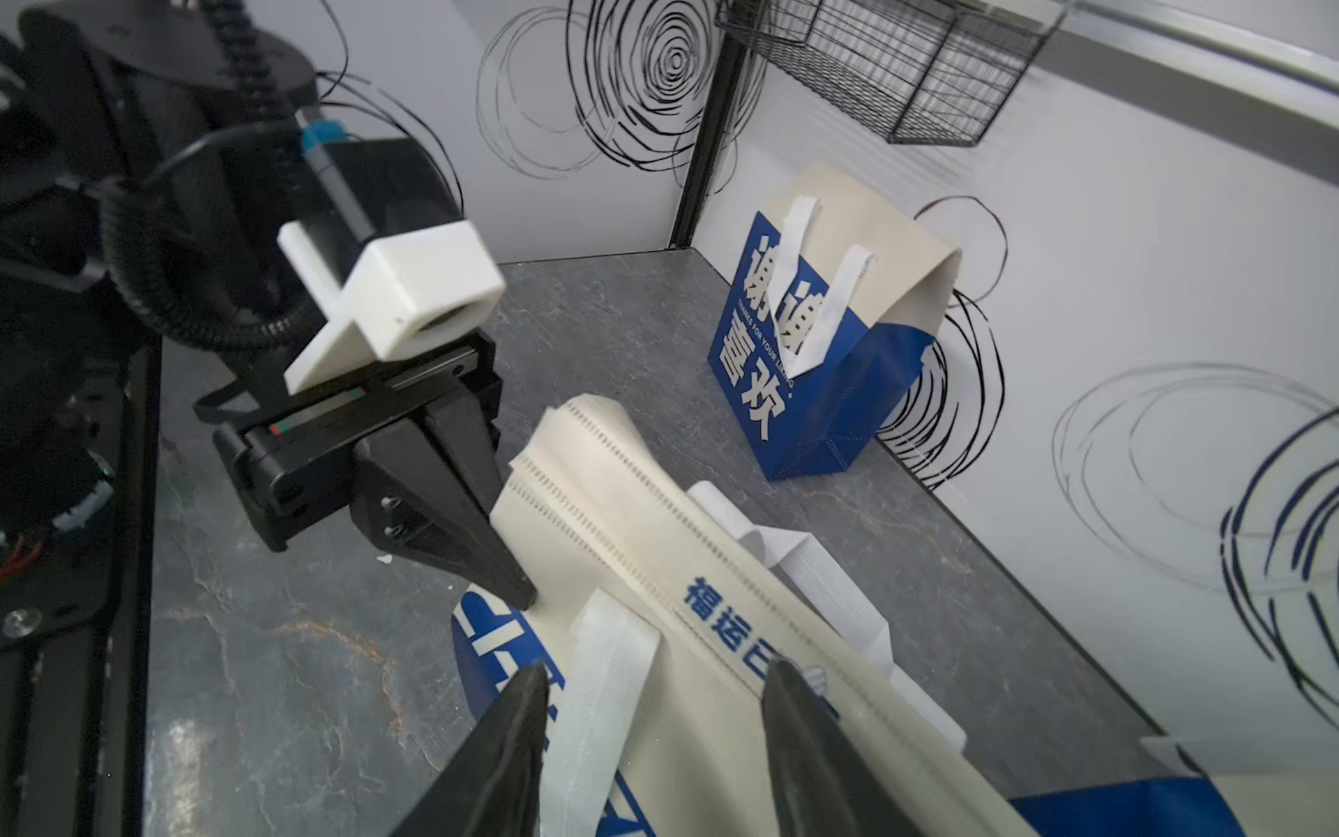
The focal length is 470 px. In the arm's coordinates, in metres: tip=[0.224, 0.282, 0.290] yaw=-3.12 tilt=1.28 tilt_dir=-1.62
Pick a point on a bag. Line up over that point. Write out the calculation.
Bag: pixel (724, 639)
Spot straight below the gripper: (603, 779)
Error right in the picture ≈ 0.028 m
Error up in the picture ≈ 0.024 m
Picture right, in the arm's axes = (cos(yaw), sin(yaw)) = (cos(-3.12), sin(-3.12)) = (-1.000, -0.022)
Picture up, in the arm's axes = (-sin(yaw), cos(yaw)) = (0.022, -1.000)
Move = error right × picture right + error up × picture up = 0.028 × (-1.000, -0.022) + 0.024 × (0.022, -1.000) = (-0.027, -0.025) m
Target = tip + move = (0.224, 0.282) + (-0.027, -0.025) = (0.197, 0.257) m
Length of the move = √((-0.027)² + (-0.025)²) = 0.037 m
Lined up before the move (within 0.02 m)? 0.037 ≥ 0.02, so no
